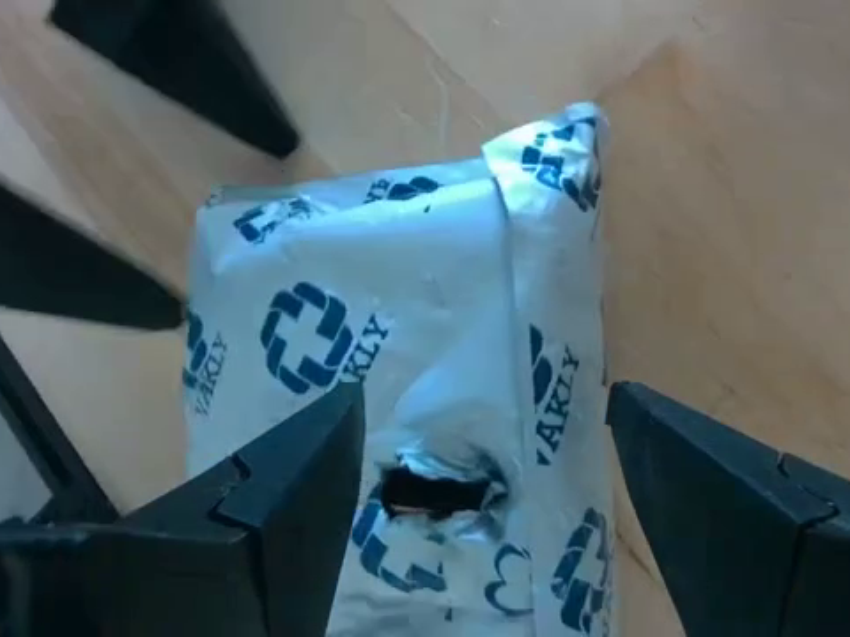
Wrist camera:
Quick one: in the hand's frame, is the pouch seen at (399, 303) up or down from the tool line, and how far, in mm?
Up: 15mm.
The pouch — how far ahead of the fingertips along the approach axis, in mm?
22mm.
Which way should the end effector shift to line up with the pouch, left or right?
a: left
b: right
a: left
